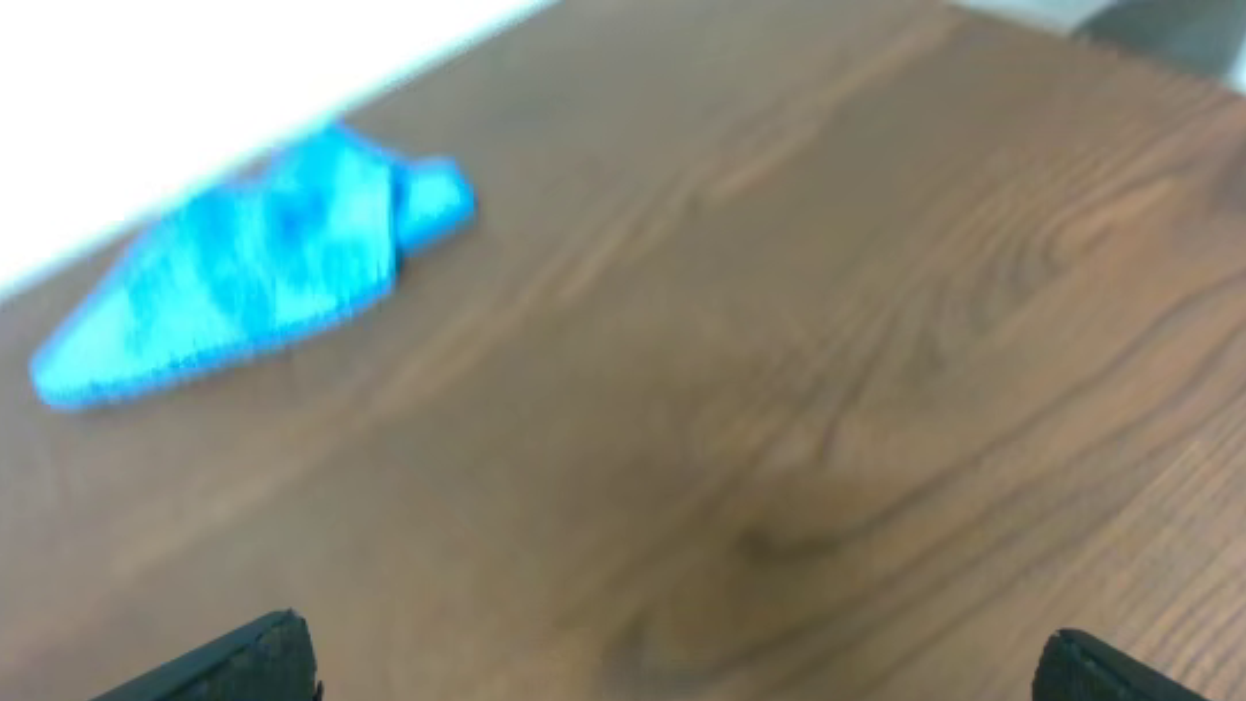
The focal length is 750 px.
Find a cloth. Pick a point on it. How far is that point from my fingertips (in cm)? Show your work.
Where the fingertips would meet: at (667, 684), depth ≈ 9.5 cm
Cloth: at (270, 256), depth ≈ 46.1 cm
Ahead = object depth − fingertip depth = 46.1 − 9.5 = 36.6 cm
Right of the fingertips ≈ -24.8 cm
Down from the fingertips ≈ -13.1 cm
Straight-line distance = √(ahead² + right² + down²) = √(36.6² + (-24.8)² + (-13.1)²) = 46.1 cm
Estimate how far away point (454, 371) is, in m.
0.414
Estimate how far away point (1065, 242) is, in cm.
38.9
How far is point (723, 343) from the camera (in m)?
0.389
